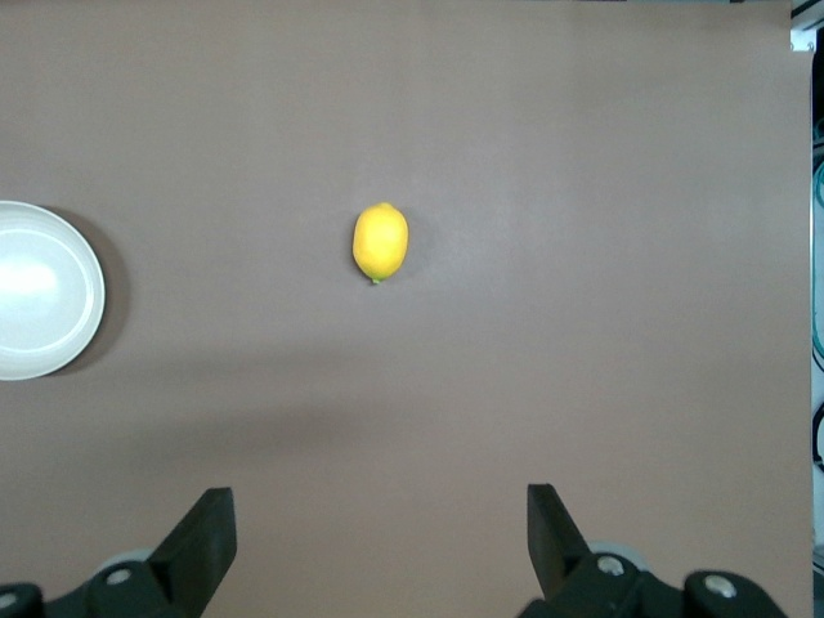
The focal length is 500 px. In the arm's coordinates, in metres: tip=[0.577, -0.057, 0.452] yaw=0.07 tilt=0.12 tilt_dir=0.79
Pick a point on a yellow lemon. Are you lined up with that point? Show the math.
Yellow lemon: pixel (381, 231)
Where the gripper would land: (369, 346)
Offset right in the image ≈ 0.014 m
Offset up in the image ≈ 0.134 m
Image right, in the arm's axes = (cos(yaw), sin(yaw)) = (cos(0.07), sin(0.07)) = (0.998, 0.070)
Image up, in the arm's axes = (-sin(yaw), cos(yaw)) = (-0.070, 0.998)
Move = offset right * image right + offset up * image up = 0.014 * (0.998, 0.070) + 0.134 * (-0.070, 0.998) = (0.005, 0.135) m
Goal = tip + move = (0.577, -0.057) + (0.005, 0.135) = (0.582, 0.078) m
Distance to move = sqrt(0.005^2 + 0.135^2) = 0.135 m
Lined up (within 0.02 m)? 0.135 >= 0.02, so no
